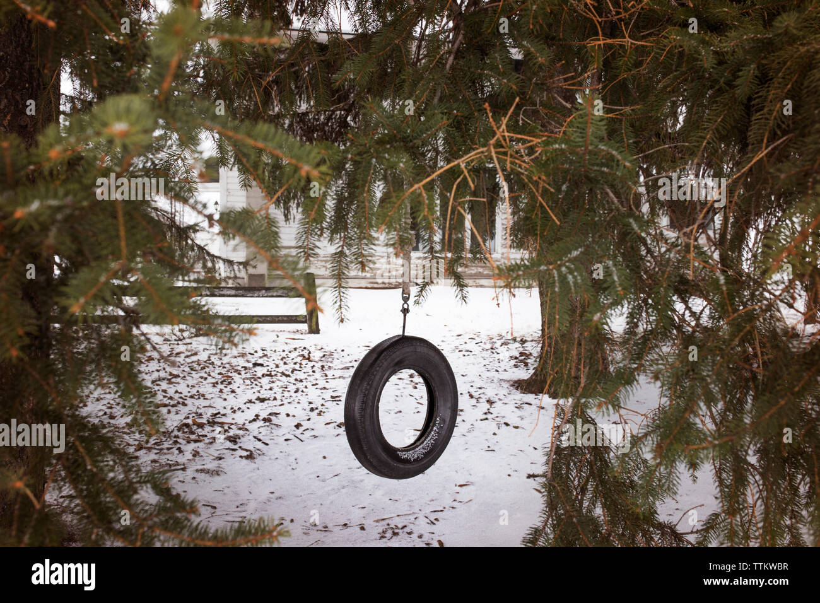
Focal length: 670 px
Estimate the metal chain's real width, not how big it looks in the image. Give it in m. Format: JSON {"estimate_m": 0.03}
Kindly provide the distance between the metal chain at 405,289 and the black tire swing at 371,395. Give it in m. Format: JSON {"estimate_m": 0.49}
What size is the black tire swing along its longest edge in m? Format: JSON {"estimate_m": 0.95}
